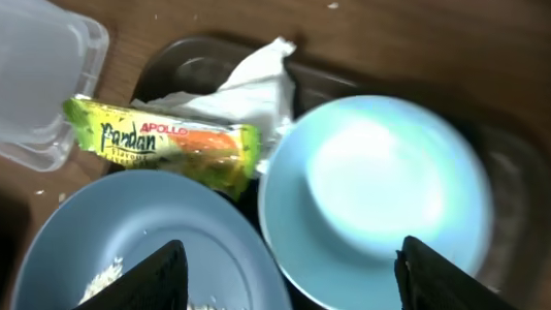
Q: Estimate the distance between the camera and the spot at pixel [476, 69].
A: Close to 8.6 inches.
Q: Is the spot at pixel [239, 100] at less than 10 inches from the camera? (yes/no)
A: Yes.
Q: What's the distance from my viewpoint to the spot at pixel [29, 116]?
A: I'd estimate 12.3 inches.
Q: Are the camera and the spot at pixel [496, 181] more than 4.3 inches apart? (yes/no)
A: Yes.
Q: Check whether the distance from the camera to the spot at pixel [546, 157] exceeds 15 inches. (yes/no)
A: No.
